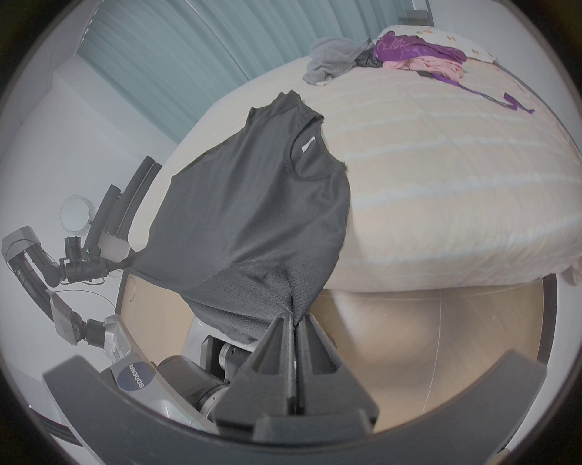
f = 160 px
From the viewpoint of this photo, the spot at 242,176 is 29.3 cm away.
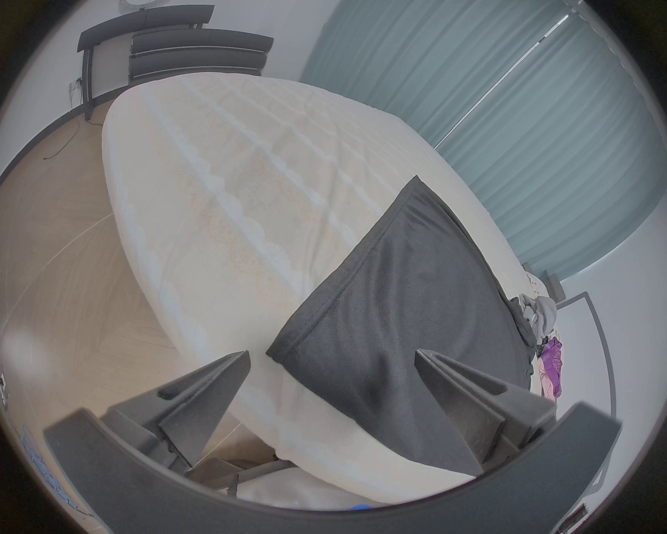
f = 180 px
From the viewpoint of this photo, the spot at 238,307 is 10.6 cm away.
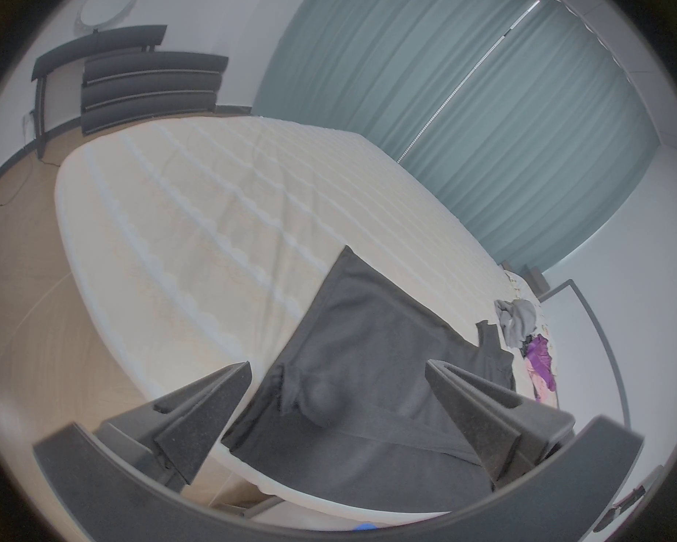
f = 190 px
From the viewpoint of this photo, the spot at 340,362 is 19.2 cm away.
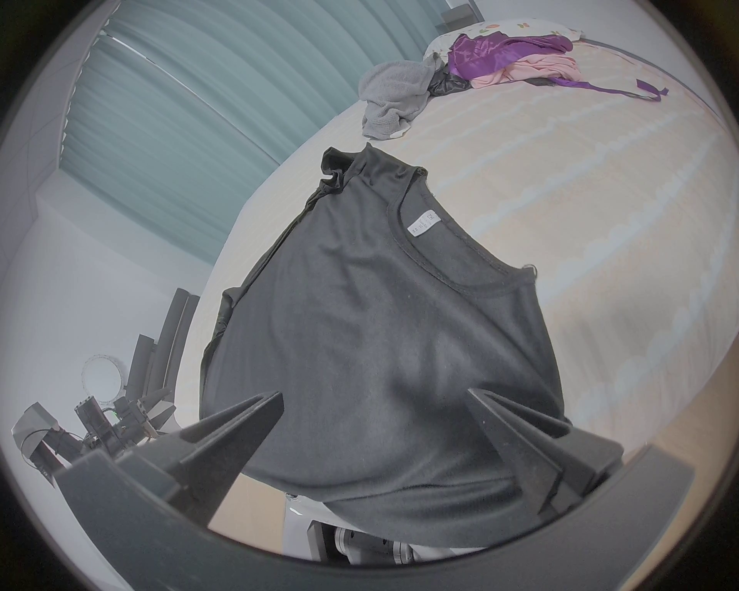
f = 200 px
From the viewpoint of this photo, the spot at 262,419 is 7.3 cm away.
